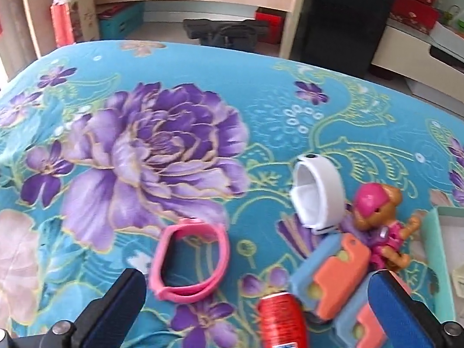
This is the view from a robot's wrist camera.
the pink watch at (193, 293) grasp width ... 4.9 centimetres
